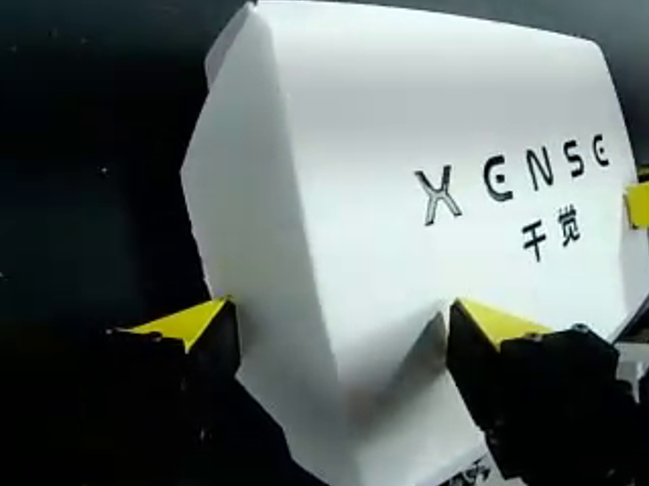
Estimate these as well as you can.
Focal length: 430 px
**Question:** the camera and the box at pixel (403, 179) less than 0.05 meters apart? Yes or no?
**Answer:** No.

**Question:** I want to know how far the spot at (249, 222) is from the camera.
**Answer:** About 0.110 meters.

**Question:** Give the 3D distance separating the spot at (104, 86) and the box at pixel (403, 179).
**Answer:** approx 0.093 meters

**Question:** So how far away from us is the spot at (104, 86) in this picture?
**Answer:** The depth is 0.112 meters.

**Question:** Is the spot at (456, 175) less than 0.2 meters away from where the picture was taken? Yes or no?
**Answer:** Yes.

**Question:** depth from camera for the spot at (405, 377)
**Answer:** Around 0.107 meters.

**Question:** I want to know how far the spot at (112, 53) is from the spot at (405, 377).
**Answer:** I get 0.126 meters.

